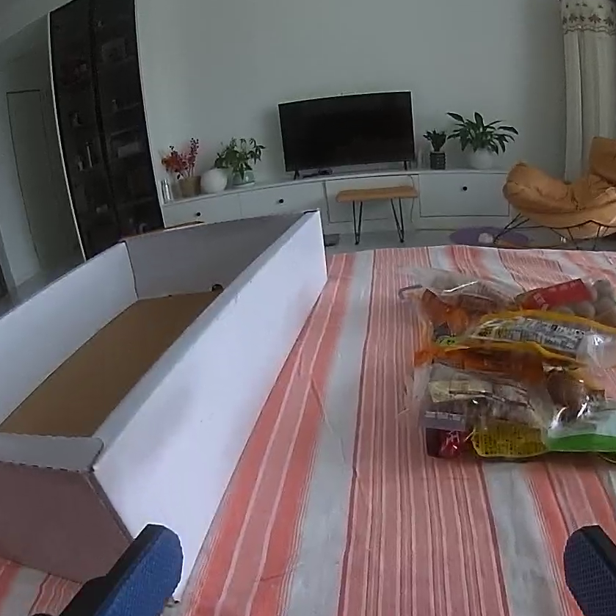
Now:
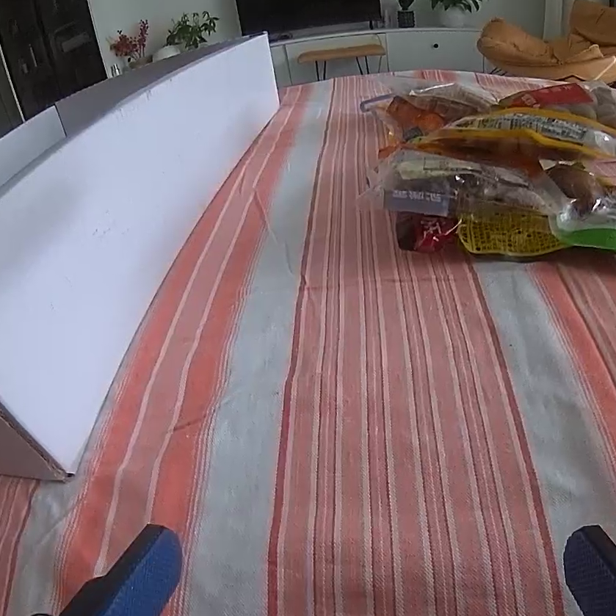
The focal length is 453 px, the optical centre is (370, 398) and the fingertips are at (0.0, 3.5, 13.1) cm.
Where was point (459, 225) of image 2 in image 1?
[474, 433]
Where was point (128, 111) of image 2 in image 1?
[223, 319]
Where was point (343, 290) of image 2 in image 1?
[385, 484]
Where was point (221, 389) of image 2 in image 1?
[295, 554]
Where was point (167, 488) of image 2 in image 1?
out of view
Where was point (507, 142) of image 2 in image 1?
[517, 351]
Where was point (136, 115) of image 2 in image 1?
[229, 322]
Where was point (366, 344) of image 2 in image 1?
[400, 528]
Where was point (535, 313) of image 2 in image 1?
[524, 507]
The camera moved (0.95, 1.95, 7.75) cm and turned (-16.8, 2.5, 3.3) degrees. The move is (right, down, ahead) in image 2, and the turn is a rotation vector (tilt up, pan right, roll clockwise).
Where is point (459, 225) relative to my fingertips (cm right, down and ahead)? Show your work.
Match in image 1: (474, 433)
Lens distortion: too large to triangulate
Depth by eye ≈ 20.5 cm
Right of the camera ≈ 4.3 cm
Down from the camera ≈ -8.4 cm
Offset = (right, down, depth) - fingertips = (4.3, -8.4, 20.5) - (0.0, 3.5, 13.1) = (4.3, -11.9, 7.4) cm
Between the fingers? no
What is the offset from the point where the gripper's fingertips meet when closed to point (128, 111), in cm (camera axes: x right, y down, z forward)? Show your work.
Match in image 1: (223, 319)
Lens distortion: too large to triangulate
Depth by eye ≈ 16.6 cm
Right of the camera ≈ -11.9 cm
Down from the camera ≈ -14.1 cm
Offset = (right, down, depth) - fingertips = (-11.9, -14.1, 16.6) - (0.0, 3.5, 13.1) = (-11.9, -17.6, 3.5) cm
Between the fingers? no
